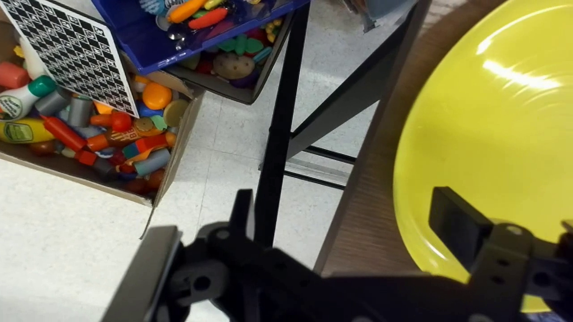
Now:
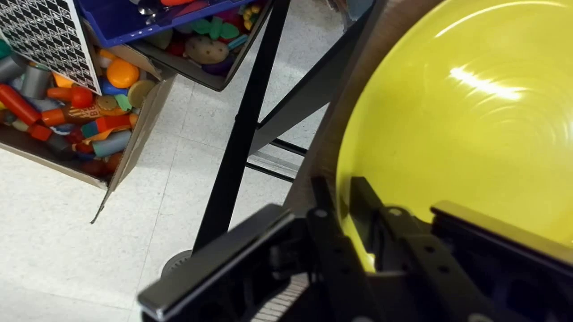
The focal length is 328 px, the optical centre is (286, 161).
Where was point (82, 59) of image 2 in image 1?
[121, 87]
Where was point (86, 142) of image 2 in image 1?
[128, 163]
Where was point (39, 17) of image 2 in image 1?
[81, 53]
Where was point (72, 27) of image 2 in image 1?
[112, 60]
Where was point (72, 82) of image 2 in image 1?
[112, 108]
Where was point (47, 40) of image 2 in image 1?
[88, 72]
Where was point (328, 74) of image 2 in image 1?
[364, 86]
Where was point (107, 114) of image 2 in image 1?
[145, 135]
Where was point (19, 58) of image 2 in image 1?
[63, 91]
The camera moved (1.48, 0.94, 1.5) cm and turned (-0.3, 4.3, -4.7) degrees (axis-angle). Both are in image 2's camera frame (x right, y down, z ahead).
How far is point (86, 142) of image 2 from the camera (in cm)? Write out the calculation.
Match in image 1: (128, 163)
Lens distortion: small
Without the rotation = (128, 163) rotated by (0.3, -4.3, 4.7) degrees = (97, 147)
Parallax in x = 97 - 86 = 11 px
Pixels from centre = 97 - 286 = -189 px
Depth = (focal length * move right - pixels from centre * move ahead) / parallax = (328 * 1.48 - (-189) * 1.5) / 11 = (485.44 - (-283.5)) / 11 = 768.94 / 11 = 69.9 cm
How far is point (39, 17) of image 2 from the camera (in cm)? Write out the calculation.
Match in image 1: (81, 53)
Lens distortion: small
Without the rotation = (81, 53) rotated by (0.3, -4.3, 4.7) degrees = (55, 27)
Parallax in x = 55 - 39 = 16 px
Pixels from centre = 55 - 286 = -231 px
Depth = (focal length * move right - pixels from centre * move ahead) / parallax = (328 * 1.48 - (-231) * 1.5) / 16 = (485.44 - (-346.5)) / 16 = 831.94 / 16 = 52.0 cm
